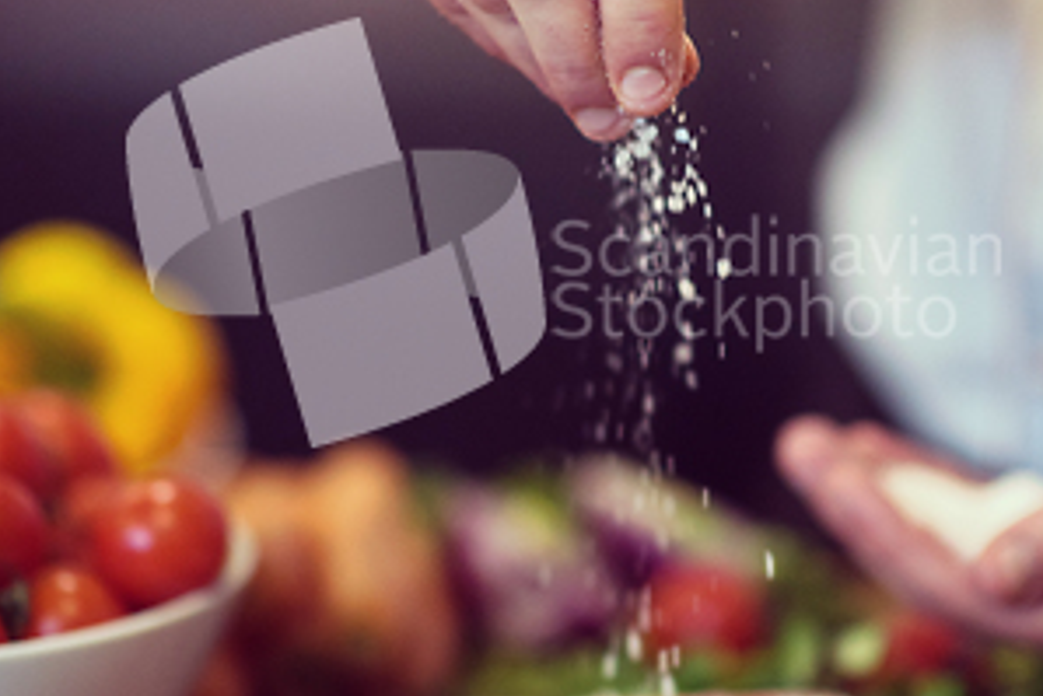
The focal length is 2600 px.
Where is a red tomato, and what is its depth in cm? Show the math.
Position in the image: (155, 540)
Endpoints: (85, 554), (225, 526)
Span in pixels = √((225 − 85)² + (554 − 526)²) = 143 px
Actual span ≈ 4.0 cm
Depth = focal length × actual span ÷ span in pixels = 2600 × 4.0 ÷ 143 = 72.7 cm
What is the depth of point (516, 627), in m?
0.86
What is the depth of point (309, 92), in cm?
74.0
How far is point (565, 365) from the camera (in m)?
0.74
